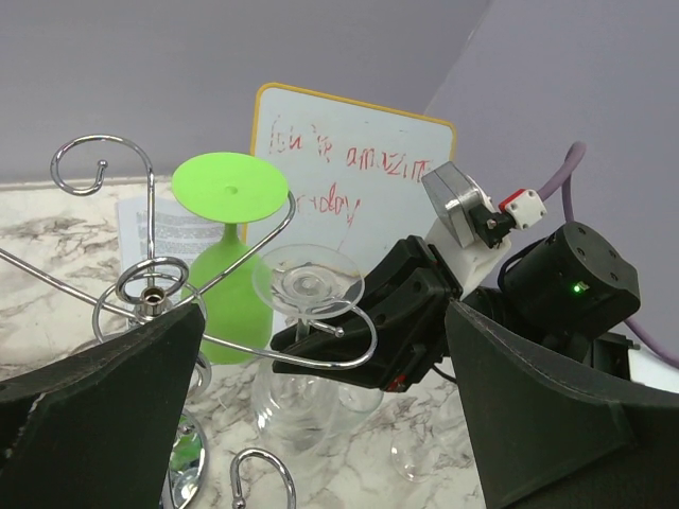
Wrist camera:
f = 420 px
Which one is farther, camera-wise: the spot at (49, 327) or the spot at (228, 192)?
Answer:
The spot at (49, 327).
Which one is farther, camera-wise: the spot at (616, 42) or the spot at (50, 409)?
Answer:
The spot at (616, 42).
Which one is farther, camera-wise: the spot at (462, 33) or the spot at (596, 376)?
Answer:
The spot at (462, 33).
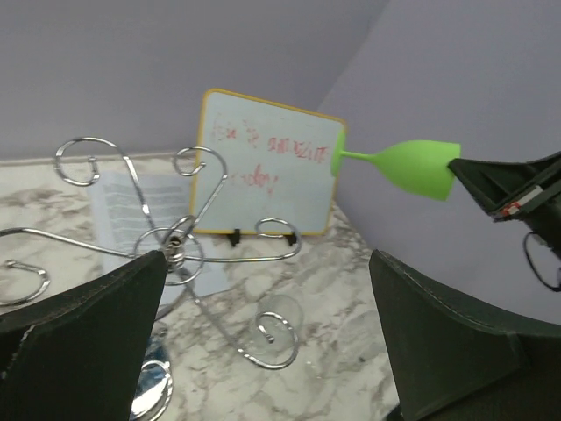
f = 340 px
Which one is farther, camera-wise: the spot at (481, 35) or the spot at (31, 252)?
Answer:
The spot at (481, 35).
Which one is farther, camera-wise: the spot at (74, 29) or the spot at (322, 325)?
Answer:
The spot at (322, 325).
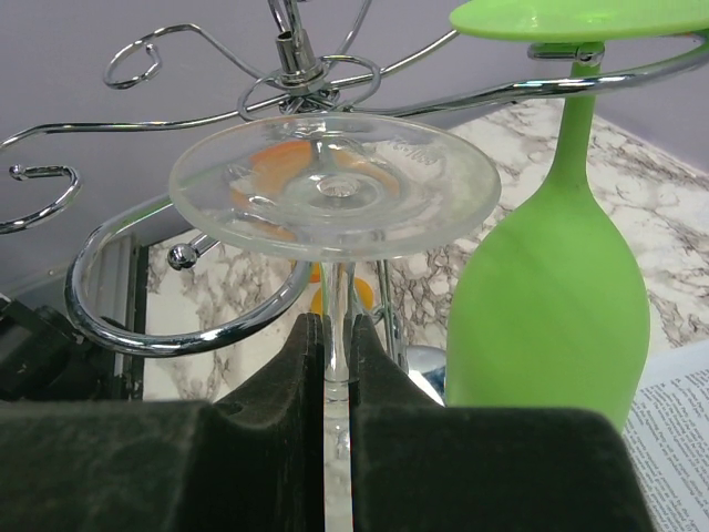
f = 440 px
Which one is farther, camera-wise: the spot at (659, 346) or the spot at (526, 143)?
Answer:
The spot at (526, 143).
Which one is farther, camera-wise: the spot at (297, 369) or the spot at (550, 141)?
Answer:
The spot at (550, 141).
